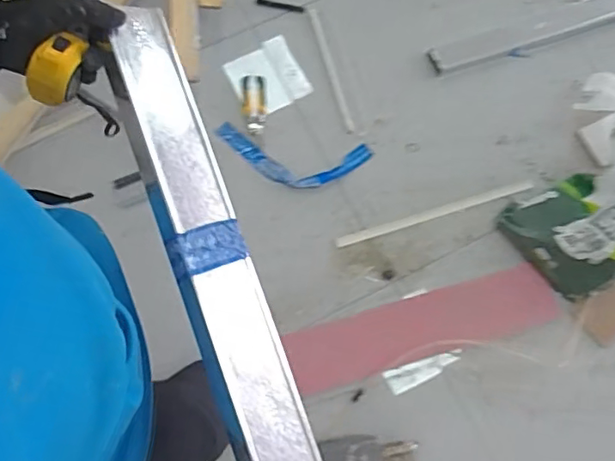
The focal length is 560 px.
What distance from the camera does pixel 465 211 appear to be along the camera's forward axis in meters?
1.388

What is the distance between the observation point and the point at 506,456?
1.254m

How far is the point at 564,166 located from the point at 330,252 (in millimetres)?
607

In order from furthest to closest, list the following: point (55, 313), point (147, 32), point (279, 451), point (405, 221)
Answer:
point (405, 221), point (147, 32), point (279, 451), point (55, 313)

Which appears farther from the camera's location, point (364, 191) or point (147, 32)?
point (364, 191)

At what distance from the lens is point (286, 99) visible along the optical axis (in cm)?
140.4

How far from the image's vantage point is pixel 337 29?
1.464 meters

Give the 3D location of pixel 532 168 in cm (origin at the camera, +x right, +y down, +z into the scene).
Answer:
(54.5, -15.2, 141.6)

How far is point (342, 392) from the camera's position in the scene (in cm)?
128.0

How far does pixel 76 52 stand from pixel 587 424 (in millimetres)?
1246

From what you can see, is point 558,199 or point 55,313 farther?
point 558,199

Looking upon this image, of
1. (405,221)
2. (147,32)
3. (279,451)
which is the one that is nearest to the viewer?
(279,451)

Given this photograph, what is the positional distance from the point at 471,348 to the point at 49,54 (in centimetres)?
110.3

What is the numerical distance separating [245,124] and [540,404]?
0.943 metres

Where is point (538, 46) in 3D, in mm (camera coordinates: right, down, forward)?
(578, -464, 1458)

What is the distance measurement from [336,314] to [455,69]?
2.277 feet

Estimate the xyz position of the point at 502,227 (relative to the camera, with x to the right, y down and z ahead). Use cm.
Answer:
(45.8, -0.9, 136.6)

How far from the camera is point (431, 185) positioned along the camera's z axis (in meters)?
1.407

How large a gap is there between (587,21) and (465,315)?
0.810 metres

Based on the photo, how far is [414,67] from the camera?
1.467 m

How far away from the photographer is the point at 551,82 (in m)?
1.433

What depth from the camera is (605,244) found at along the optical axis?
123.0 centimetres

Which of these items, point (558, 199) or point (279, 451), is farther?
point (558, 199)
